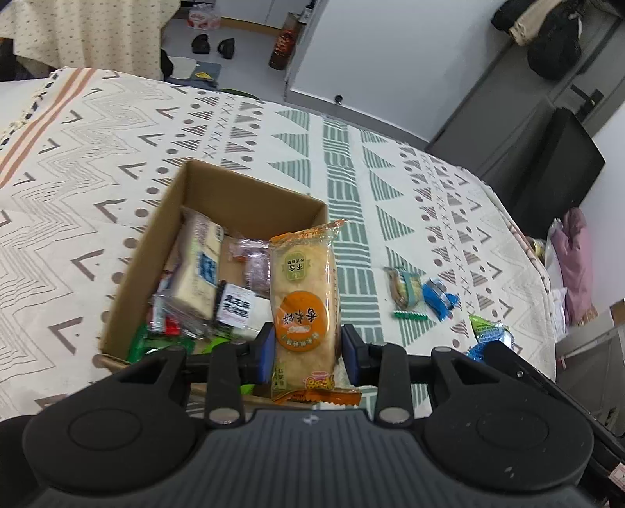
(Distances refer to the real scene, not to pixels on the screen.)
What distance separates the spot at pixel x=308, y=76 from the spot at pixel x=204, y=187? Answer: 136.8 cm
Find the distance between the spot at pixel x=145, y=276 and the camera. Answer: 22.4 cm
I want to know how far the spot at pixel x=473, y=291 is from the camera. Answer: 45.4 cm
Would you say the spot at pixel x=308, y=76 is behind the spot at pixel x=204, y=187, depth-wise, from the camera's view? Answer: yes
